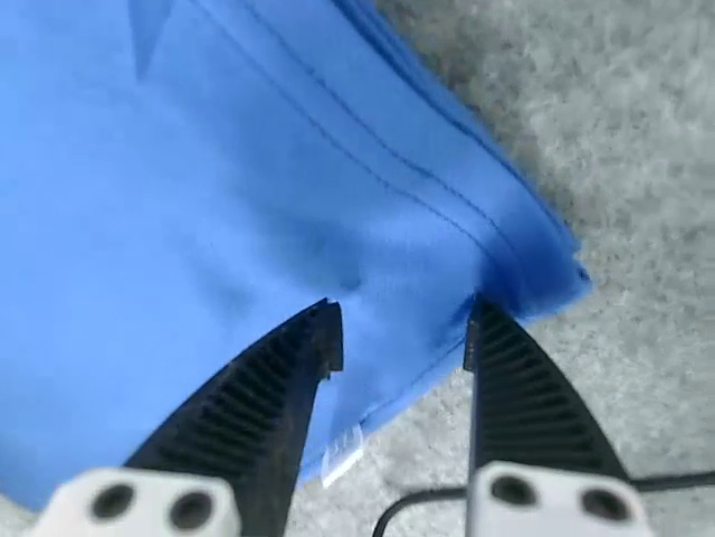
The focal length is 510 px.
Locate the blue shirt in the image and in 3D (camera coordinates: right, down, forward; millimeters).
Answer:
[222,191], at (-31, -17, 124)

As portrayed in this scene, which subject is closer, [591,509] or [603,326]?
[591,509]

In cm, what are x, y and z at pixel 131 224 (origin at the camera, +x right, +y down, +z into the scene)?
(-5.6, -0.9, 13.0)

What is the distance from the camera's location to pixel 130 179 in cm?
12.4

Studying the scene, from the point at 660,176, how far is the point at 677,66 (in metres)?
0.024

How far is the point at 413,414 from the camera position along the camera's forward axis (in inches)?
6.19

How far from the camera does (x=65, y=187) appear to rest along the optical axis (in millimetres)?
126

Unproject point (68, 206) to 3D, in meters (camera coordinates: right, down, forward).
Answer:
(-0.072, -0.014, 0.129)

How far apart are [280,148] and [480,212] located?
0.159 feet

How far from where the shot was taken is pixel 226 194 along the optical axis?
12.4 centimetres

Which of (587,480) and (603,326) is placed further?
(603,326)

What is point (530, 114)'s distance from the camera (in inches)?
4.33

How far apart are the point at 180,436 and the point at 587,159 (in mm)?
101

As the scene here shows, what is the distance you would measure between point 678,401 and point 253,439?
0.125 meters

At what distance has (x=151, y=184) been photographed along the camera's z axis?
124 millimetres

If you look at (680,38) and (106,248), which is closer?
(680,38)

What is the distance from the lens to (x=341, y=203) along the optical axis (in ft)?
0.397

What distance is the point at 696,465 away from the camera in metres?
0.158
